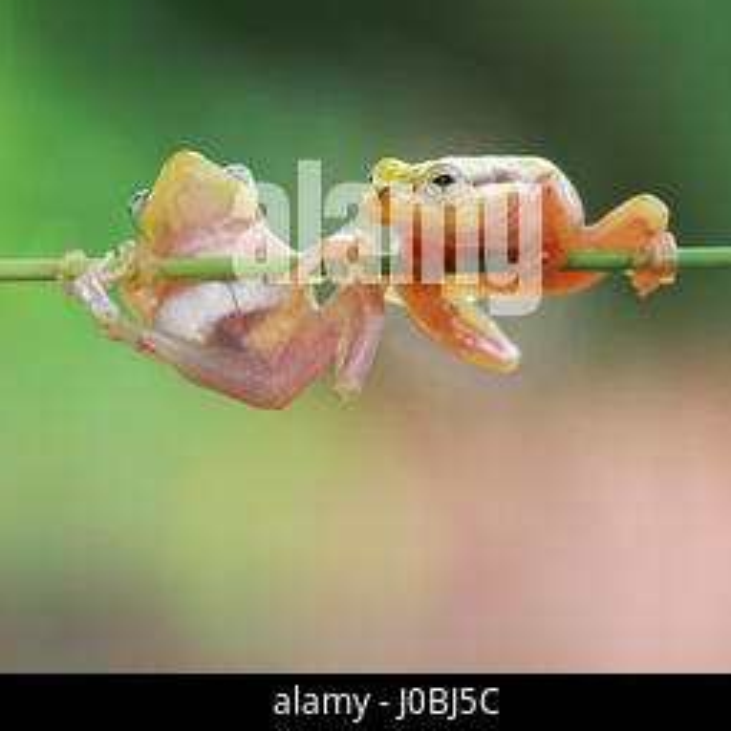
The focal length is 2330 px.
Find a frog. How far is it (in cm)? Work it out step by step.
Pixel: (233, 311)
Opposite edges: (70, 253), (371, 359)
Apparent span = sqrt((371 - 70)**2 + (359 - 253)**2) = 319 px
Actual span ~ 3.3 cm
Depth = focal length * actual span / apparent span = 2330 * 3.3 / 319 = 24.1 cm
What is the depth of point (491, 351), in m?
0.244
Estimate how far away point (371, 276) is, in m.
0.237
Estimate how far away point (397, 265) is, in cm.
23.6
